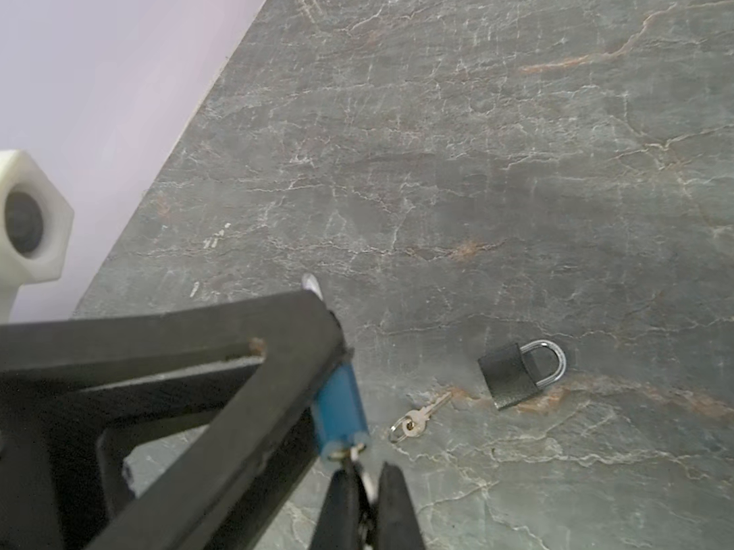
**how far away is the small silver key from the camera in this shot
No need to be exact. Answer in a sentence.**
Seen from the camera, the small silver key lies at a depth of 31 centimetres.

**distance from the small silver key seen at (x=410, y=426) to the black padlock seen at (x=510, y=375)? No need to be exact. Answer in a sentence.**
Measured in 3D, the distance from the small silver key seen at (x=410, y=426) to the black padlock seen at (x=510, y=375) is 8 centimetres.

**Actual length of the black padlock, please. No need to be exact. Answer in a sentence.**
The real-world length of the black padlock comes to approximately 5 centimetres.

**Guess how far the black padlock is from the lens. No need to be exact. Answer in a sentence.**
From the viewpoint of this photo, the black padlock is 28 centimetres away.

